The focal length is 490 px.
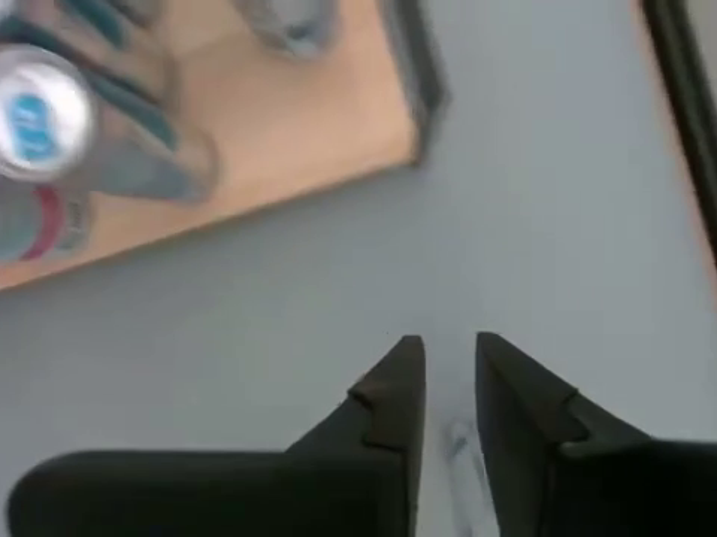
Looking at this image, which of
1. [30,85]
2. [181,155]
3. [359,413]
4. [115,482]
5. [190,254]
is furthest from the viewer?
[190,254]

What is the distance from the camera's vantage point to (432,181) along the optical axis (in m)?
0.353

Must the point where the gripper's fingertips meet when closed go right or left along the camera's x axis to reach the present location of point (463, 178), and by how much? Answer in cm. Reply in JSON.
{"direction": "right", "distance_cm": 6.0}

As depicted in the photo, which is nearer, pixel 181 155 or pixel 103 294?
pixel 181 155

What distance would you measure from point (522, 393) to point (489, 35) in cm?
33.7

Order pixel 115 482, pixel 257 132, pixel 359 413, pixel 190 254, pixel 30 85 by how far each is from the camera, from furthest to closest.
pixel 190 254 > pixel 257 132 > pixel 30 85 > pixel 359 413 > pixel 115 482

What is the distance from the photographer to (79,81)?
19.3cm

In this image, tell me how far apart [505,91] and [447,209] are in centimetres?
9.5

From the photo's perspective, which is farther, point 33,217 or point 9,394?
point 9,394

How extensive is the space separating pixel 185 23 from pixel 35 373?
29.0 centimetres

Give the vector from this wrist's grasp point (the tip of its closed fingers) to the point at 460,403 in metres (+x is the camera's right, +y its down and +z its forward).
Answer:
(0.060, 0.082, 0.248)

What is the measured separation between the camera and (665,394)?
1.107ft

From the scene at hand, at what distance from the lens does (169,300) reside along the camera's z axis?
1.236 feet

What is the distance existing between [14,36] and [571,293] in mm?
347

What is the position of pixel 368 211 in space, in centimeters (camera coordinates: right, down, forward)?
(0.8, -4.2, 35.8)

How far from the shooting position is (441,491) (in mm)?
360

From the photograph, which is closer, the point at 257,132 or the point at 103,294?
the point at 257,132

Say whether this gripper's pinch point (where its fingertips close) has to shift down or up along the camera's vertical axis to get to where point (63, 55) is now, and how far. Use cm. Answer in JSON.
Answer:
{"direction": "up", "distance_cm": 11.3}

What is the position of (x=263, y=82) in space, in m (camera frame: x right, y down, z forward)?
(-0.060, -0.120, 0.314)

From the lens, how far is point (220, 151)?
320 millimetres

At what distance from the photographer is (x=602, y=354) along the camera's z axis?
1.123 feet

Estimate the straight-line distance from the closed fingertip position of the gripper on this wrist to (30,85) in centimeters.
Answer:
18.9

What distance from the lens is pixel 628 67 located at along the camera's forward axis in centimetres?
33.4

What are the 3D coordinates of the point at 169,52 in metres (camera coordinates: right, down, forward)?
(-0.119, -0.137, 0.312)

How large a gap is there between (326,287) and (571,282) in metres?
0.181

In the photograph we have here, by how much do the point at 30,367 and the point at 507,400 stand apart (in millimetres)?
426

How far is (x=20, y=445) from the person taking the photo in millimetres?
395
